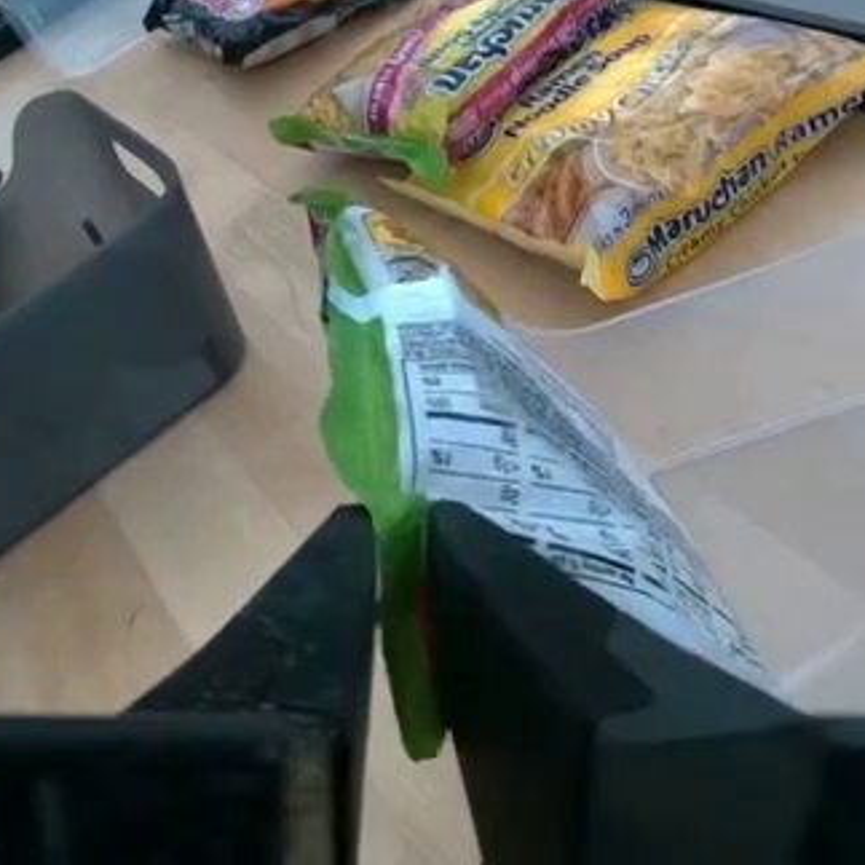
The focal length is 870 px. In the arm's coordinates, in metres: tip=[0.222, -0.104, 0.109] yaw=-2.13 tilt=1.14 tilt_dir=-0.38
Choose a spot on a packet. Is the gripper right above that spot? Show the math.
Packet: at (536, 478)
Going straight down, the gripper lands at: (556, 827)
Gap right in the image ≈ 0.018 m (measured in the arm's xy plane; from this camera angle, the point appears left of the landing spot)
Gap up in the image ≈ 0.007 m
Image right, in the arm's axes = (cos(yaw), sin(yaw)) = (cos(-2.13), sin(-2.13)) = (-0.531, -0.848)
Image up, in the arm's axes = (-sin(yaw), cos(yaw)) = (0.848, -0.531)
Move = gap right × image right + gap up × image up = 0.018 × (-0.531, -0.848) + 0.007 × (0.848, -0.531) = (-0.004, -0.019) m
New position = tip + move = (0.222, -0.104) + (-0.004, -0.019) = (0.218, -0.123) m
Length of the move = √((-0.004)² + (-0.019)²) = 0.019 m
Lined up (within 0.02 m)? 0.019 < 0.02, so yes
